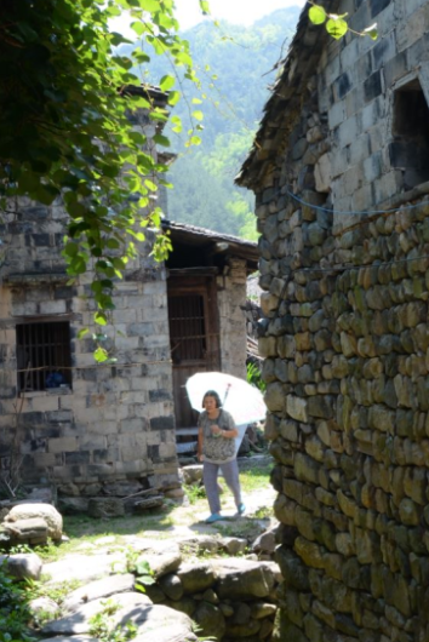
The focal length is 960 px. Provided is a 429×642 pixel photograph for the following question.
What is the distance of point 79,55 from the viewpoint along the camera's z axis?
464 cm

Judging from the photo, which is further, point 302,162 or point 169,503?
point 169,503

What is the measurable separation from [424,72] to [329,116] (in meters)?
1.43

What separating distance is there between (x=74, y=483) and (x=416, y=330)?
858 centimetres

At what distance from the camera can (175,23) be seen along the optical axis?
4701mm

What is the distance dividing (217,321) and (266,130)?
9429 millimetres

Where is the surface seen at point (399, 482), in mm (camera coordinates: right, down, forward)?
(1036, 899, 5496)

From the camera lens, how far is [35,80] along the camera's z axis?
431 centimetres

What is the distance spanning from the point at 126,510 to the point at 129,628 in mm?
6389

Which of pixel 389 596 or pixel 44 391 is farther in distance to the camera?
pixel 44 391

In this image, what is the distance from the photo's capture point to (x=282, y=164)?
7.30 m

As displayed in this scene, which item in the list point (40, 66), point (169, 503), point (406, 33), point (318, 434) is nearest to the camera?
point (40, 66)

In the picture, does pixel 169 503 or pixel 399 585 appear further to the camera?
pixel 169 503

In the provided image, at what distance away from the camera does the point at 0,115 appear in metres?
4.48

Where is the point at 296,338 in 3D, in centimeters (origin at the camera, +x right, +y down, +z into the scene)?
(60, 12, 704)

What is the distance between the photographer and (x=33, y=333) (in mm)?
13410

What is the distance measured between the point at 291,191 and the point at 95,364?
21.3ft

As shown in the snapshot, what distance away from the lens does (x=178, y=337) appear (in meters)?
16.5

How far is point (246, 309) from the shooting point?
18445mm

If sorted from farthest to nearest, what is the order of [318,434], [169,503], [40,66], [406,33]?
[169,503]
[318,434]
[406,33]
[40,66]

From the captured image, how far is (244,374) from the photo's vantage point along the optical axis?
1698 cm

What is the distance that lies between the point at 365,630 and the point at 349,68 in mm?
3489

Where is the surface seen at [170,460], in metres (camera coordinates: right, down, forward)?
(-0.59, 1.87, 13.20)
